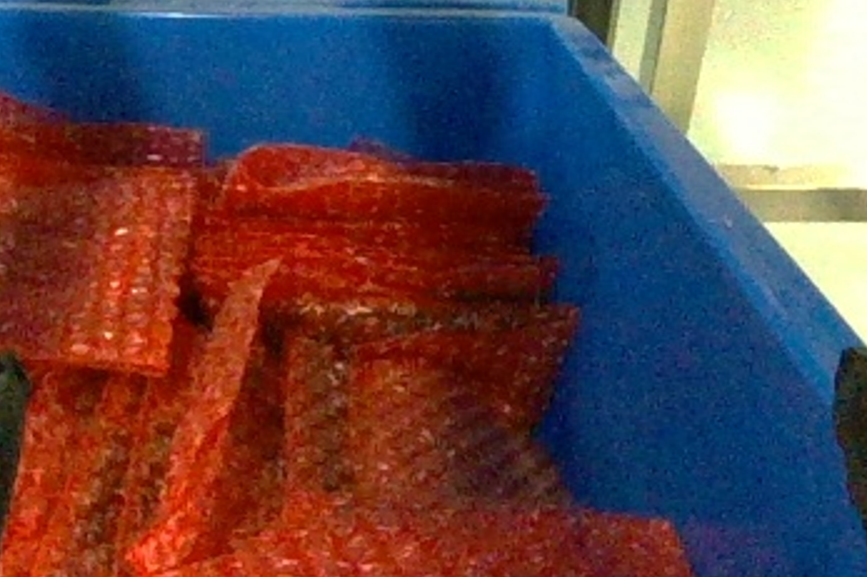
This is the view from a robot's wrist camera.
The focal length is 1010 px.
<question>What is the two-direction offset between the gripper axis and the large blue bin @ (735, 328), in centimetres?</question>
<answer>right: 8.7, then down: 8.7</answer>
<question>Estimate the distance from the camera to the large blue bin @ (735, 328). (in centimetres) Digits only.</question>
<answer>24.5</answer>
